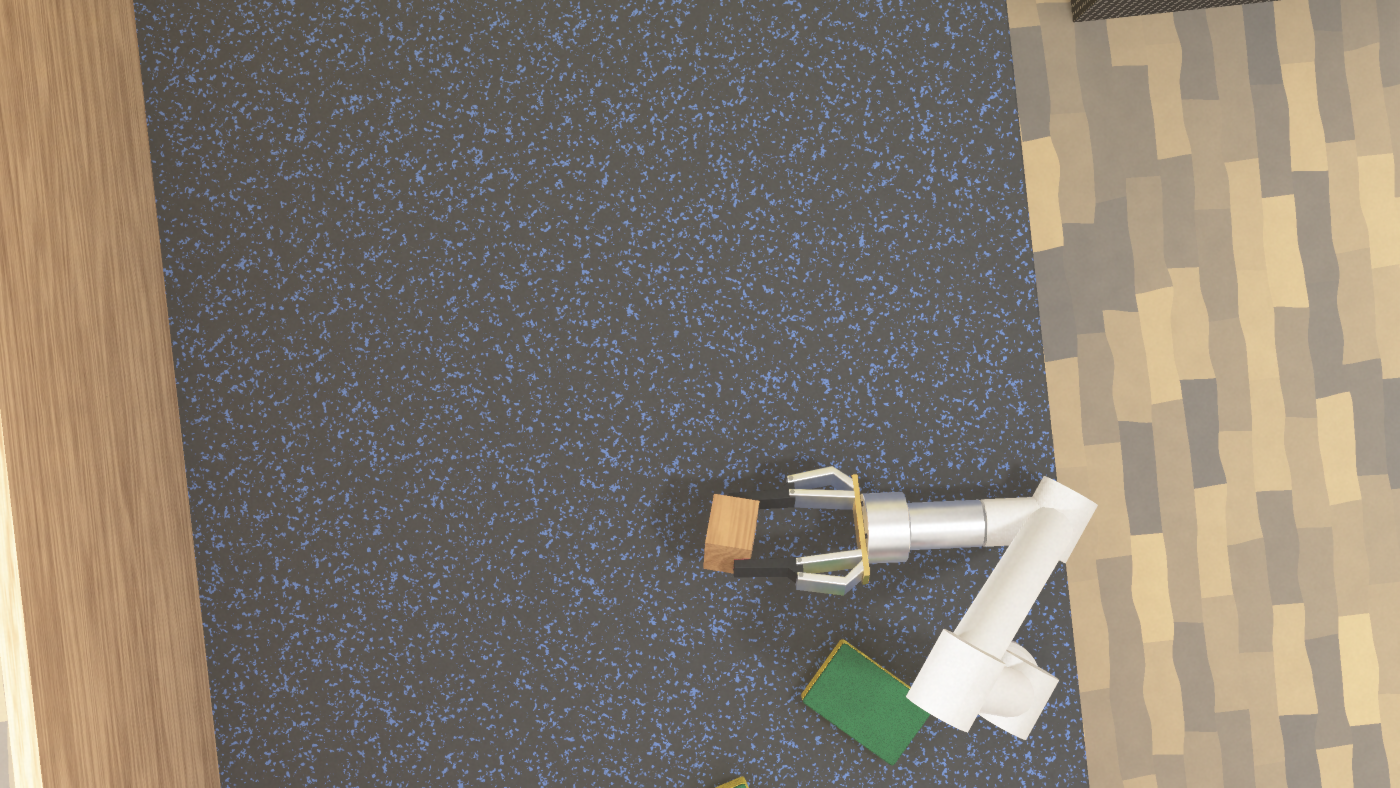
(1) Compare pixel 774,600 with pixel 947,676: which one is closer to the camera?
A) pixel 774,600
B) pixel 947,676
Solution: B)
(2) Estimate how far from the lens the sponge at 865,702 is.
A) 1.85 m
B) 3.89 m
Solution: A)
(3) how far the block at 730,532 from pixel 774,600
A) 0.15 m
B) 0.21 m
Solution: A)
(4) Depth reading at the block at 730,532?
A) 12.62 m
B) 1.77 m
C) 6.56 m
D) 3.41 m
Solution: B)
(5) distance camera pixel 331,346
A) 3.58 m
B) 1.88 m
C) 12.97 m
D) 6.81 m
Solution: B)
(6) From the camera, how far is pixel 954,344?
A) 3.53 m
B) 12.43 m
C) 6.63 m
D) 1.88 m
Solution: D)
